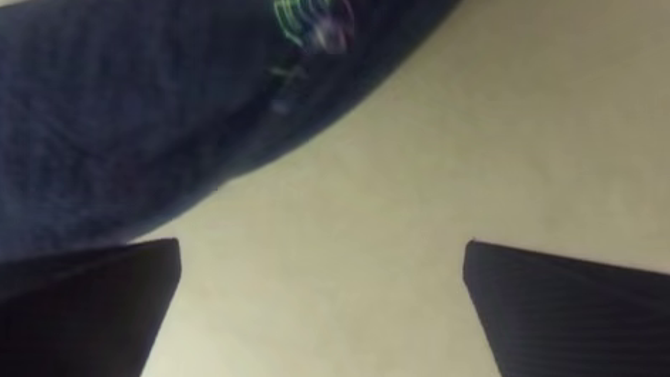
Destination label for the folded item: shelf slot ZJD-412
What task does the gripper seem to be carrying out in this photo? Handling a piece of fabric
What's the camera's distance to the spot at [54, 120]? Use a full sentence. The z-distance from the camera to the spot at [54, 120] is 22.0 centimetres.
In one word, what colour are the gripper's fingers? Black
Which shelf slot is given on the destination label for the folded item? The label gives shelf slot ZJD-412.
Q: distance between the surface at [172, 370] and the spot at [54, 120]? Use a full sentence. Going straight from the surface at [172, 370] to the spot at [54, 120] covers 14.1 centimetres.
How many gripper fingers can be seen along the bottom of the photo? Two gripper fingers can be seen.
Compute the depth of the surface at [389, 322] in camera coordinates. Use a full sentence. Measured from the camera, the surface at [389, 322] is 25.2 centimetres away.
